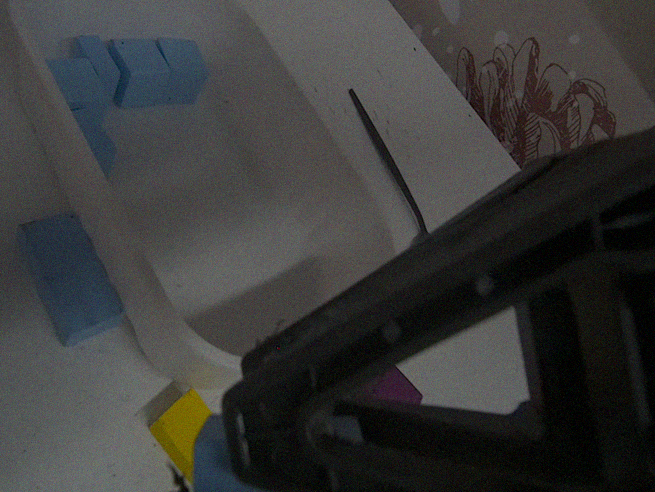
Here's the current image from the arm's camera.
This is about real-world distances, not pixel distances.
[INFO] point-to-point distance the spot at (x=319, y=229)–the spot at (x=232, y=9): 15.8 centimeters.
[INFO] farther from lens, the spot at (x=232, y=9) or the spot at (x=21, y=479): The spot at (x=232, y=9).
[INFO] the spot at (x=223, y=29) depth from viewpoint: 34.6 centimeters.
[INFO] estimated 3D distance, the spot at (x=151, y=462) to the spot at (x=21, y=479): 5.5 centimeters.
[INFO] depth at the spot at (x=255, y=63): 34.5 centimeters.
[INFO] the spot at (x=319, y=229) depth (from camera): 34.7 centimeters.
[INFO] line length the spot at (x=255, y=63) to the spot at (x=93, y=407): 23.7 centimeters.
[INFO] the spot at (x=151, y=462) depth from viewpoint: 22.6 centimeters.
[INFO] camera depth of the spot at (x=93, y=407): 22.3 centimeters.
